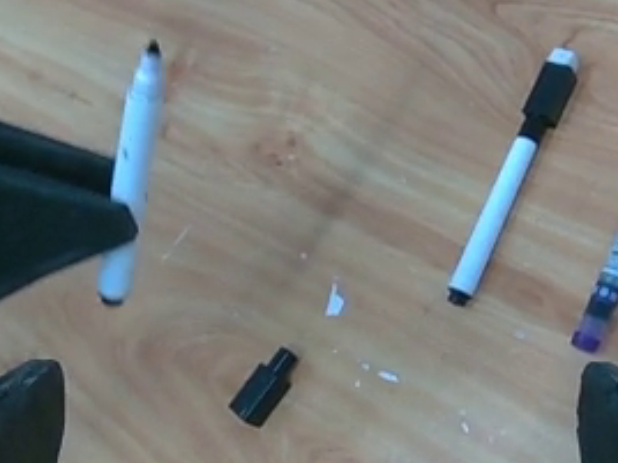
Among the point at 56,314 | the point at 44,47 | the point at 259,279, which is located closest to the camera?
the point at 259,279

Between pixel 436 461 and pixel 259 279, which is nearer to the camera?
pixel 436 461

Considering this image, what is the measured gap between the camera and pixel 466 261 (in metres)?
0.35

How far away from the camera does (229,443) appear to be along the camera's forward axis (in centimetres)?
37.4

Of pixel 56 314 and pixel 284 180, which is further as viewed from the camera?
pixel 56 314

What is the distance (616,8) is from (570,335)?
140 mm

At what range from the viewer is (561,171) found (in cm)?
35.2

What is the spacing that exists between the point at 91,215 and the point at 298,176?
185 millimetres

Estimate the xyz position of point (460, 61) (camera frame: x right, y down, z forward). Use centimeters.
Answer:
(6.6, -7.4, 39.3)

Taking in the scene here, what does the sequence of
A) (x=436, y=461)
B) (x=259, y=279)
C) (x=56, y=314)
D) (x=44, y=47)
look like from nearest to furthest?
(x=436, y=461) < (x=259, y=279) < (x=56, y=314) < (x=44, y=47)

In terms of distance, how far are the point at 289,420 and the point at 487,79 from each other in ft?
0.55

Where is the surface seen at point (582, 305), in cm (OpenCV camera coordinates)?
(10.1, 2.7, 32.8)

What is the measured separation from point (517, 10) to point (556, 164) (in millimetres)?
79

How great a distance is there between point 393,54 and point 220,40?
0.10 meters

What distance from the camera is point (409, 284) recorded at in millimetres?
364

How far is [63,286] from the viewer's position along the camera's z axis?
453 millimetres

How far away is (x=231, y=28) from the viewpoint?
0.47 metres

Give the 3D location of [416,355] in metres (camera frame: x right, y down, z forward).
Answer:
(0.042, 0.049, 0.350)

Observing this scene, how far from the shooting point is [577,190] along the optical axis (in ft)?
1.13

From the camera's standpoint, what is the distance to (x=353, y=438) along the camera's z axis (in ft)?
1.15

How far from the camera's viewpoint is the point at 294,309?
38.4 cm

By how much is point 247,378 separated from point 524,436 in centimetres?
11.5
